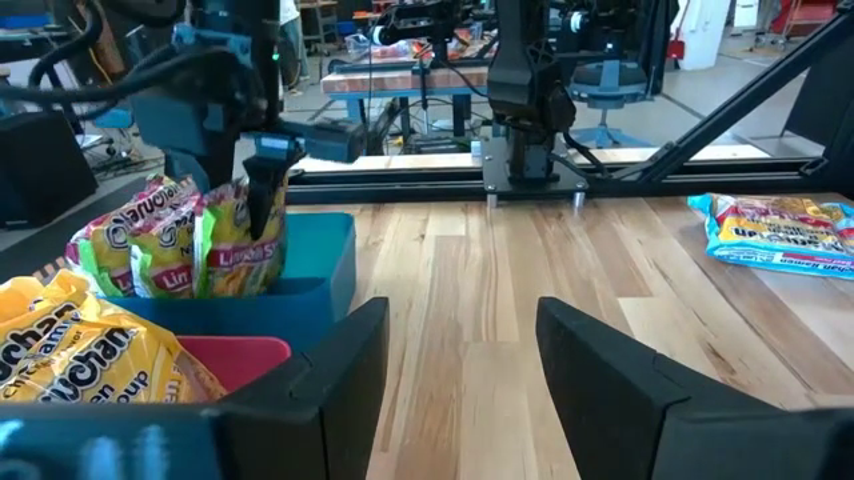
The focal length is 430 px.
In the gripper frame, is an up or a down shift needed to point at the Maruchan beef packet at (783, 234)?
down
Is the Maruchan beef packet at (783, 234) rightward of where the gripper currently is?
yes
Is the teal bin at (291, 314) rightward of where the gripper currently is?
no
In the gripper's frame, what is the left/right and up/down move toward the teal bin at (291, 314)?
left: 10.8 centimeters, down: 9.5 centimeters
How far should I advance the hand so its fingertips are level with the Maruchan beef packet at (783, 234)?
approx. 27.5 centimeters
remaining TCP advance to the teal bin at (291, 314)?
approx. 17.3 centimeters
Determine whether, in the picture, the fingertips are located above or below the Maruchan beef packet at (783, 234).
below
